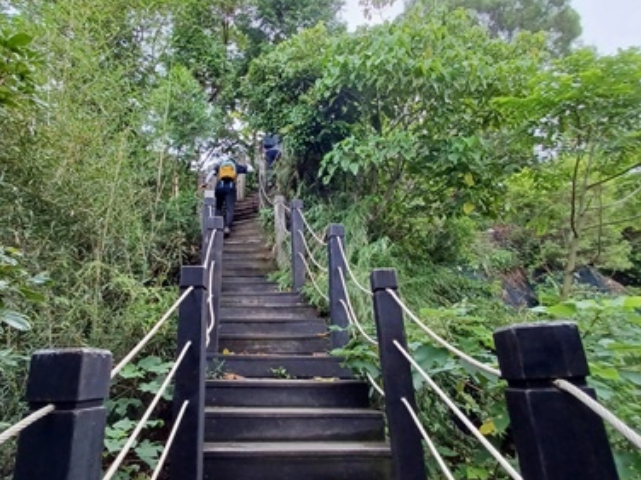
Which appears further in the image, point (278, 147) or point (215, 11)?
point (215, 11)

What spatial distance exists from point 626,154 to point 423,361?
2.87 m

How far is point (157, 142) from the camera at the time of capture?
4.33m

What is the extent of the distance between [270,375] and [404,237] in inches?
87.9

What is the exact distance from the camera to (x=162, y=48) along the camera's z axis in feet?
19.4

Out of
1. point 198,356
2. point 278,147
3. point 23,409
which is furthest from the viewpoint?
point 278,147

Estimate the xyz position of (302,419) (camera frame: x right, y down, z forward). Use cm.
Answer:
(-10, 96, 219)

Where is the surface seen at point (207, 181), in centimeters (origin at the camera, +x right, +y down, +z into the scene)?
(-189, -96, 676)

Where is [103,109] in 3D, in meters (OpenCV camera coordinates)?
(-1.74, -1.04, 3.24)

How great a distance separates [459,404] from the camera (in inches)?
74.7

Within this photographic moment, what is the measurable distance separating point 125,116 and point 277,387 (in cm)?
287

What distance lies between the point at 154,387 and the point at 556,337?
198cm

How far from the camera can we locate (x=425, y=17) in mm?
5305

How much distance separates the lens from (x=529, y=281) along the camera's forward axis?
5860 mm

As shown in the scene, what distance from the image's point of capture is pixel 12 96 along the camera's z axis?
1.41 meters

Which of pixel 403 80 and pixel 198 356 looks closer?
pixel 198 356

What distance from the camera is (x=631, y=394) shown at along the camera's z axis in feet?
4.50

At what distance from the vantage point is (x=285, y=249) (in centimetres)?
468

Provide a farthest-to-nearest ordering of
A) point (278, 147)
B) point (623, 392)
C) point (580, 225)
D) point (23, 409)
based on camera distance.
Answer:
point (278, 147)
point (580, 225)
point (23, 409)
point (623, 392)

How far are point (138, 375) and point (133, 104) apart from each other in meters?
2.82

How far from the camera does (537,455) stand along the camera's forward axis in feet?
2.42

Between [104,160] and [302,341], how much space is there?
2.00m

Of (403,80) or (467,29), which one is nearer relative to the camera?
(403,80)
